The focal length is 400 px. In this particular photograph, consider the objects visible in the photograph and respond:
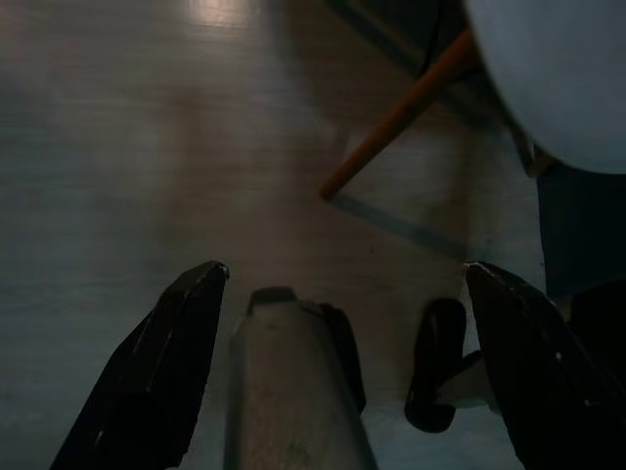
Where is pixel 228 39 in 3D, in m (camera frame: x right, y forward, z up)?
(-0.144, 0.651, 0.319)

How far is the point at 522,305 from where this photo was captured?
0.267 ft

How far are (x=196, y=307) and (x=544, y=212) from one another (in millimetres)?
734

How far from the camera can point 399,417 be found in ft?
1.950

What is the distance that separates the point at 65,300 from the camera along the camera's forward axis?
21.38 inches

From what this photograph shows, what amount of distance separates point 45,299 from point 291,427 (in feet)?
1.753

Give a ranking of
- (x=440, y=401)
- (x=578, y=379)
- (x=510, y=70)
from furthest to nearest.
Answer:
(x=440, y=401), (x=510, y=70), (x=578, y=379)

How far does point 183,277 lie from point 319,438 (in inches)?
3.30

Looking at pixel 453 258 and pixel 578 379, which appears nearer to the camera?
pixel 578 379

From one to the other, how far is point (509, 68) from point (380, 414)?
511mm

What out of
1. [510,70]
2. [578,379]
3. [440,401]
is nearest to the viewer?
[578,379]

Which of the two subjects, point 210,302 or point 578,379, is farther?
point 210,302

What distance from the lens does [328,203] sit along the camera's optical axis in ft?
2.014

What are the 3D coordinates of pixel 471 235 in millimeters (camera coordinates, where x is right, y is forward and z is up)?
(261, 663, -3)

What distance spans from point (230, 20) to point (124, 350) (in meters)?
0.705

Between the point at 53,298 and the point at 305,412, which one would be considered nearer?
the point at 305,412

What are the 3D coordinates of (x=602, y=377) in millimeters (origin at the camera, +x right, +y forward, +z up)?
(49, 67, -24)

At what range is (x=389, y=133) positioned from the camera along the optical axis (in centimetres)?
46.3

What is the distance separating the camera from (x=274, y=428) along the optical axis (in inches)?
5.75

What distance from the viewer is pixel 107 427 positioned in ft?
0.202

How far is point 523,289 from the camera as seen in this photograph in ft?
0.285

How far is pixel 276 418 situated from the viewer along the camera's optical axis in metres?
0.150

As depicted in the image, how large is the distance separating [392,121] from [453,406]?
1.327 feet
